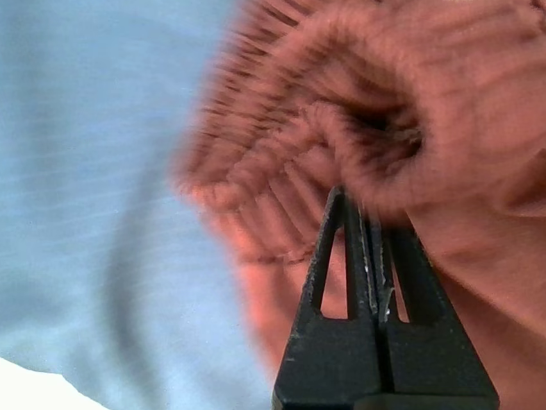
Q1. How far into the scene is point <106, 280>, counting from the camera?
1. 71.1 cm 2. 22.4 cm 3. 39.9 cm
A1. 2

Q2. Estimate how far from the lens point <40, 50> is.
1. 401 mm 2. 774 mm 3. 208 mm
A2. 3

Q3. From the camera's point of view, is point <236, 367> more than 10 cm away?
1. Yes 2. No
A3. 1

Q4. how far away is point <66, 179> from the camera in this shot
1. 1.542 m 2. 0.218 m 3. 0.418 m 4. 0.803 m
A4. 2

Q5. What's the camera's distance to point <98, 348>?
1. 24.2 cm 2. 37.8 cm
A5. 1

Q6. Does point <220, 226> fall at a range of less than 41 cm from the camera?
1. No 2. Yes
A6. 2

